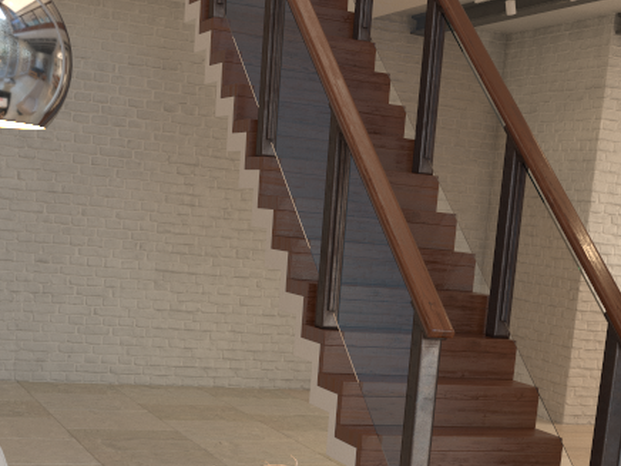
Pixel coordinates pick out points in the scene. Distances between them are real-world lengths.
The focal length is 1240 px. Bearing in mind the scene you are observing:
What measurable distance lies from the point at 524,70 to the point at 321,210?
5186 mm

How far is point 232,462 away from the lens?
23.2 ft

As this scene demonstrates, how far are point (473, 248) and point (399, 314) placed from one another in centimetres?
143

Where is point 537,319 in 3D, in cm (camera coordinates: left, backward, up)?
(-104, -571, -39)

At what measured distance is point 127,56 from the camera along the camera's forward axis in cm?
982

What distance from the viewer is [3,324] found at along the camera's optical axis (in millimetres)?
9540

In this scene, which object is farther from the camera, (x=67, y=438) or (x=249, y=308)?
(x=249, y=308)

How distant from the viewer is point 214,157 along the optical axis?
1008 cm

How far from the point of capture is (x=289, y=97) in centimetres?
636

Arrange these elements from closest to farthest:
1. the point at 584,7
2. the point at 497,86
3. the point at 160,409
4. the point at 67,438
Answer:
1. the point at 497,86
2. the point at 67,438
3. the point at 160,409
4. the point at 584,7

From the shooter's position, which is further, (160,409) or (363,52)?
(160,409)

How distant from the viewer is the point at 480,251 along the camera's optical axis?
6.27m

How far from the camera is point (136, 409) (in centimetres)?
868

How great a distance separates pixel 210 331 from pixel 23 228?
1.62 meters

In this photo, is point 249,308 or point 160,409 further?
point 249,308

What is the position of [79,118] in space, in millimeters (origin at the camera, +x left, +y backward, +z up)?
(1693, -9704, 797)

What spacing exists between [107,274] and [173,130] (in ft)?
3.93

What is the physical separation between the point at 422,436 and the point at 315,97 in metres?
1.93

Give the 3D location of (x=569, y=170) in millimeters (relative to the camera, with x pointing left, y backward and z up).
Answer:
(-1995, -9844, 476)

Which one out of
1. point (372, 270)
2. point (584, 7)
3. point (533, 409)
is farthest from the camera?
point (584, 7)

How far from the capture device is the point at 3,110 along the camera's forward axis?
5.80ft

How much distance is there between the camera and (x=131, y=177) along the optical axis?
32.3ft

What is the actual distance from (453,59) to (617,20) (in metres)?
3.23
